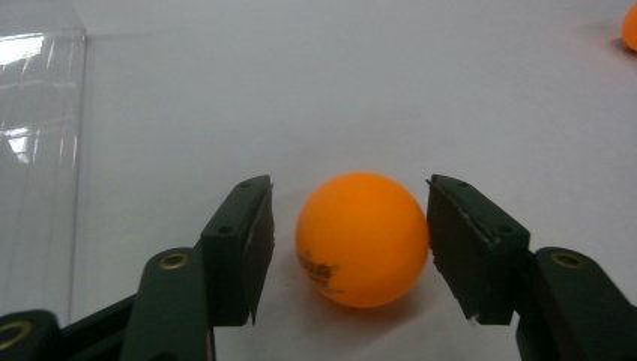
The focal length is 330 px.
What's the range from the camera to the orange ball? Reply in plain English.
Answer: The orange ball sits 7.9 cm from the camera.
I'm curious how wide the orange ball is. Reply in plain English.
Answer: The physical width of the orange ball comes out to 3.5 cm.
